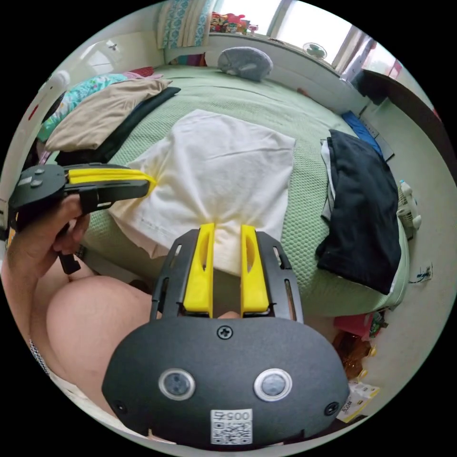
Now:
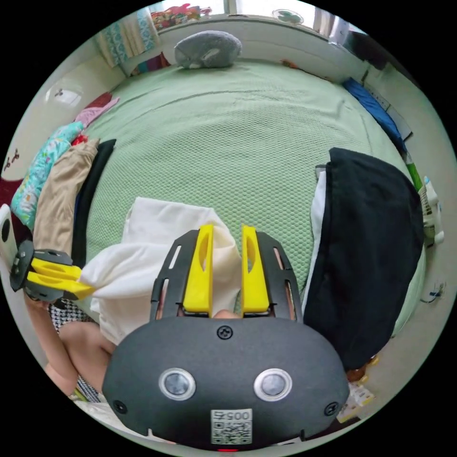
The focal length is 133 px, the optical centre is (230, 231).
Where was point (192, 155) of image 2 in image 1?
[248, 113]
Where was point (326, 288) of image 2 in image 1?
[343, 175]
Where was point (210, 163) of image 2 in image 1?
[261, 119]
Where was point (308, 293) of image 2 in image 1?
[332, 183]
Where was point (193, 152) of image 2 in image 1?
[248, 112]
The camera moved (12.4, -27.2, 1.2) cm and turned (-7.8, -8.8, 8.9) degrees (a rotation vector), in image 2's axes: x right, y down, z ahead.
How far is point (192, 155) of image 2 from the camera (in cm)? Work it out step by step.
In image 1: (248, 113)
Lens distortion: too large to triangulate
Depth ≈ 25.8 cm
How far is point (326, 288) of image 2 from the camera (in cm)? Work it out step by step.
In image 1: (343, 175)
Lens distortion: too large to triangulate
Depth ≈ 14.7 cm
